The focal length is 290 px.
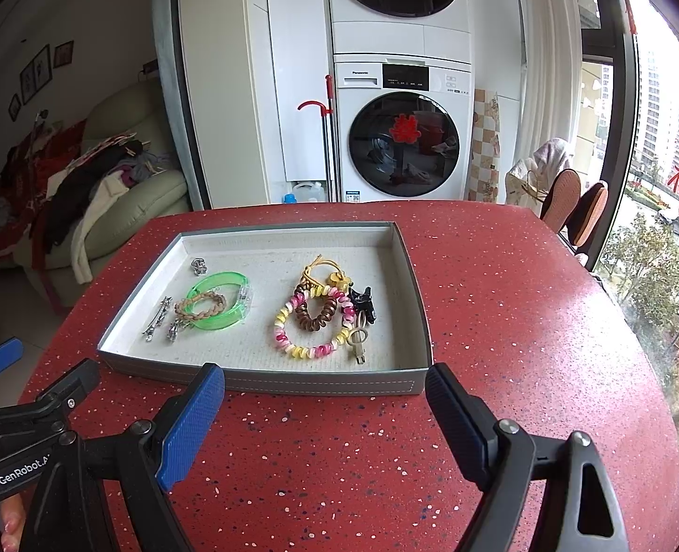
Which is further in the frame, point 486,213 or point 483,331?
point 486,213

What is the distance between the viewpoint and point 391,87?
100.7 cm

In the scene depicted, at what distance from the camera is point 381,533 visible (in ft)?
0.401

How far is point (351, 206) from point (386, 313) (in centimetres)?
25.5

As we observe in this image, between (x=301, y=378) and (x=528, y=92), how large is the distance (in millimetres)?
1332

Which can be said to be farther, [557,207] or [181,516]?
[557,207]

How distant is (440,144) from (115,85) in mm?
2243

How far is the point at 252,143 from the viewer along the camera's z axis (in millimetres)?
938

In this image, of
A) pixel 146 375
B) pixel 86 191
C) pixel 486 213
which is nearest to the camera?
pixel 146 375

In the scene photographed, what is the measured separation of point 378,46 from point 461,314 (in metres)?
1.158

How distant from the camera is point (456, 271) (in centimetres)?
32.5

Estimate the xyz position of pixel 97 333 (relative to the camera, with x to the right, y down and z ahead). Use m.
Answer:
(-0.294, 0.066, 0.257)

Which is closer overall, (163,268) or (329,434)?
(329,434)

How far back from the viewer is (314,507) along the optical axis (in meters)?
0.138

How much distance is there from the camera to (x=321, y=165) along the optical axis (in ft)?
4.258

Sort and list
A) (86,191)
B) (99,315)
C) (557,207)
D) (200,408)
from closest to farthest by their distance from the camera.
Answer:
(200,408) < (99,315) < (557,207) < (86,191)

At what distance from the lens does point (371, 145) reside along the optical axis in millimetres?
1177

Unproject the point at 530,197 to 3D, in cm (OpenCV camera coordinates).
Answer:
(69.9, -29.2, 86.3)

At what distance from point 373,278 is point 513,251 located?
0.219 metres

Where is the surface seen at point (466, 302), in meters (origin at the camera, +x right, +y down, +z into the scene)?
(0.134, 0.027, 0.282)

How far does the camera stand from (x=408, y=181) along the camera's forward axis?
1.264 m

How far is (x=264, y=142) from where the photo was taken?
97.7 cm

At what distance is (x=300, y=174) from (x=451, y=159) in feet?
2.356
